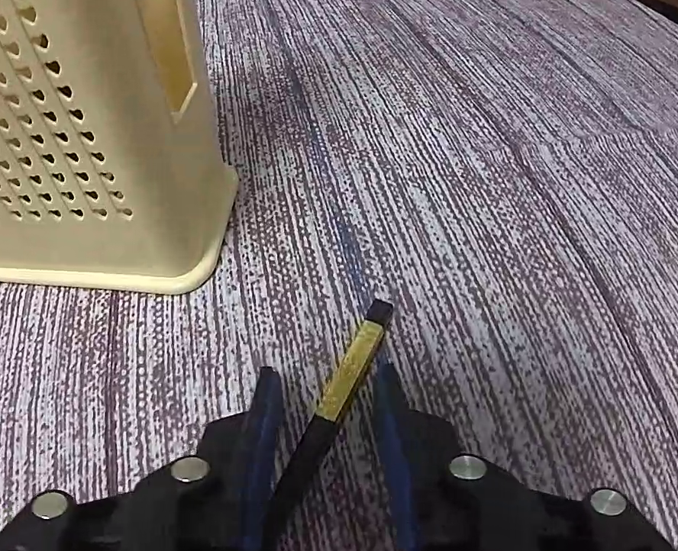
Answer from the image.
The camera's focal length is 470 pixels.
**Which is further off, point (478,255) or point (134,522)? Format: JSON**
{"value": "point (478,255)"}

**Which is further off, point (365,120) or point (345,407)? Format: JSON**
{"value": "point (365,120)"}

**Which is further off, point (75,227) or point (661,38)? Format: JSON**
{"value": "point (661,38)"}

**Depth of point (8,409) from the viewer, in m? Format: JSON**
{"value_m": 0.125}

**Estimate, in the real 3D scene, the distance from point (365,120) to point (134,522). Report lengths in m. Format: JSON**
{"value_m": 0.184}

